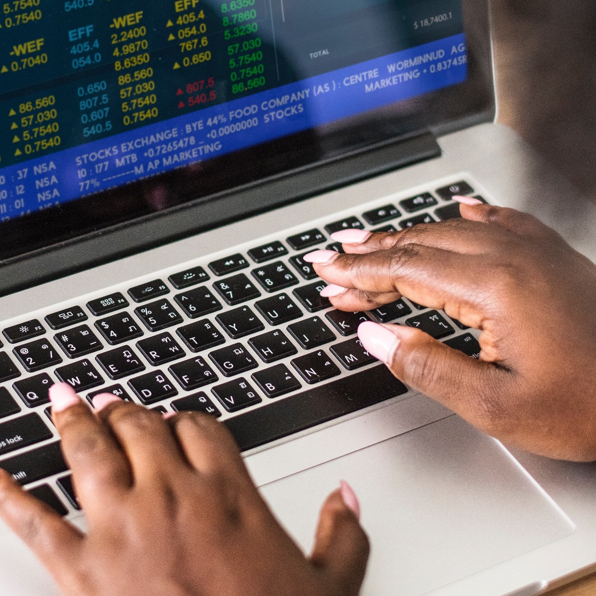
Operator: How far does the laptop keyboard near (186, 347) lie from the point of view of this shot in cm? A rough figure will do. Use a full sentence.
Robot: The laptop keyboard near (186, 347) appears at a camera distance of 66 cm.
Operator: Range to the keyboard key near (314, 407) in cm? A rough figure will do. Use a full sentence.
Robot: From the viewpoint of this photo, the keyboard key near (314, 407) is 64 cm away.
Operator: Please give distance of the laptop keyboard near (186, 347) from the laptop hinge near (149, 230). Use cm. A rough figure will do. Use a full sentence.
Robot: From the laptop keyboard near (186, 347) to the laptop hinge near (149, 230) it is 8 cm.
